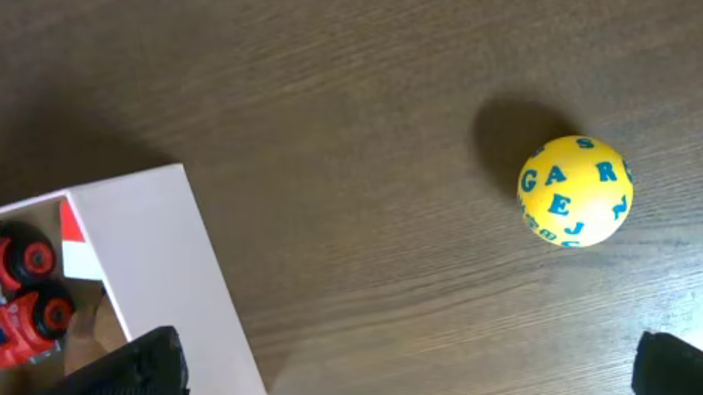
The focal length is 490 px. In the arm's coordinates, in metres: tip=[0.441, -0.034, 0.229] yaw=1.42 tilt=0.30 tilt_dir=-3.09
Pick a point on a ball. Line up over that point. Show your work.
Ball: at (577, 193)
Going straight down, the gripper lands at: (438, 183)
Gap right in the picture ≈ 0.076 m
Gap up in the picture ≈ 0.005 m, after correcting for the viewing angle (in raw pixels, the point is below the landing spot)
Picture right, in the arm's axes = (cos(yaw), sin(yaw)) = (cos(1.42), sin(1.42)) = (0.150, 0.989)
Picture up, in the arm's axes = (-sin(yaw), cos(yaw)) = (-0.989, 0.150)
Move = gap right * picture right + gap up * picture up = 0.076 * (0.150, 0.989) + 0.005 * (-0.989, 0.150) = (0.006, 0.076) m
Target = tip + move = (0.441, -0.034) + (0.006, 0.076) = (0.447, 0.042) m
Length of the move = sqrt(0.006^2 + 0.076^2) = 0.076 m
Lined up to begin with (within 0.02 m)? 0.076 >= 0.02, so no
